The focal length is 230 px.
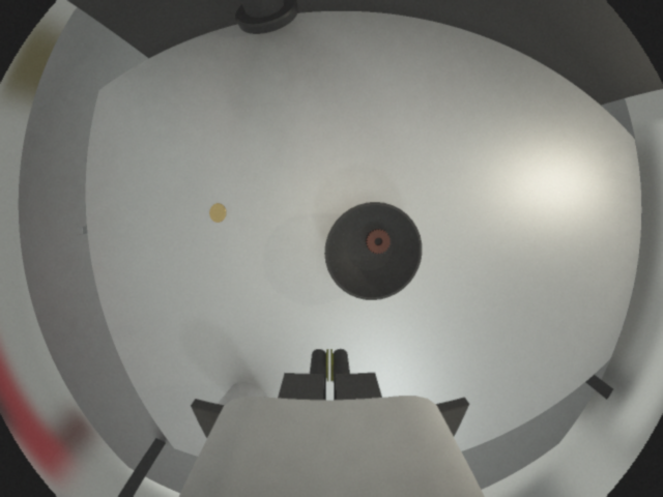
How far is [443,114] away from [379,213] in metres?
0.160

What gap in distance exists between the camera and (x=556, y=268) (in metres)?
0.265

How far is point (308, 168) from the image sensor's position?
0.795 feet

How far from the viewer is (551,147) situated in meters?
0.232

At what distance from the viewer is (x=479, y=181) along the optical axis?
24.4 centimetres

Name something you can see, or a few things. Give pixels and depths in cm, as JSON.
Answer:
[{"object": "bowl", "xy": [368, 265], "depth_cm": 25.6}, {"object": "coin", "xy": [218, 212], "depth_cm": 24.7}, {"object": "gear", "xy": [382, 243], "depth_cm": 24.3}]

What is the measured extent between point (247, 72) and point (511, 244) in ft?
1.395

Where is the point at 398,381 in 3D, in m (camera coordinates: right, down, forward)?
(0.098, 0.195, 0.289)

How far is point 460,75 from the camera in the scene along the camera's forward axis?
219 millimetres

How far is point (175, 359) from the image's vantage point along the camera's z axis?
0.932 feet

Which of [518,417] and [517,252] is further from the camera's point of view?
[518,417]

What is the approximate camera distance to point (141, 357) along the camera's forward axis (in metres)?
0.287

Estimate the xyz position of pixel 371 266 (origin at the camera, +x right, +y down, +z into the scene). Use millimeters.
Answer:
(45, 20, 256)

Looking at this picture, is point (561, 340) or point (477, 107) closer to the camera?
point (477, 107)

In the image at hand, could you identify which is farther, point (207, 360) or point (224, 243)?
point (207, 360)

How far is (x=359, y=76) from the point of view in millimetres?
223

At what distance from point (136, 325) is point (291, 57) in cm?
47.0

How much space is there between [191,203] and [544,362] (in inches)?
27.74
